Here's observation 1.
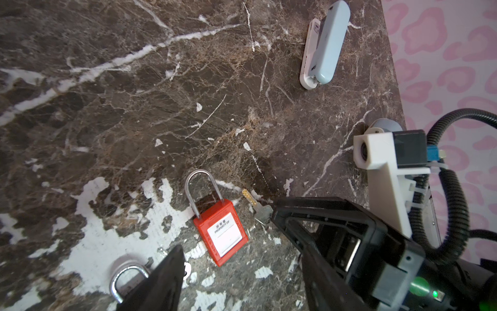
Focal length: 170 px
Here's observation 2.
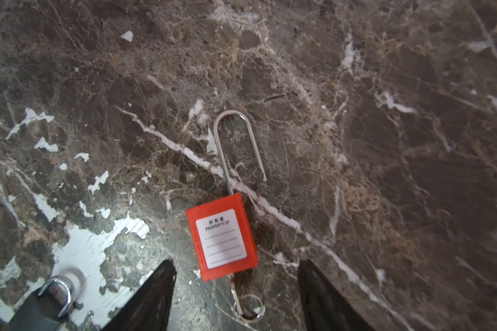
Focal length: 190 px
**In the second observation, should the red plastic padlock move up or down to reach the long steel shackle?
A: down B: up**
B

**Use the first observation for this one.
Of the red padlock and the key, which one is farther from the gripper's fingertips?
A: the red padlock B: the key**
B

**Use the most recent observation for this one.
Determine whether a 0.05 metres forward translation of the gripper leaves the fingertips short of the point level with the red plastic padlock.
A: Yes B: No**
B

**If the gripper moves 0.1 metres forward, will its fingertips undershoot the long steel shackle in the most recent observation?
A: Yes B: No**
B

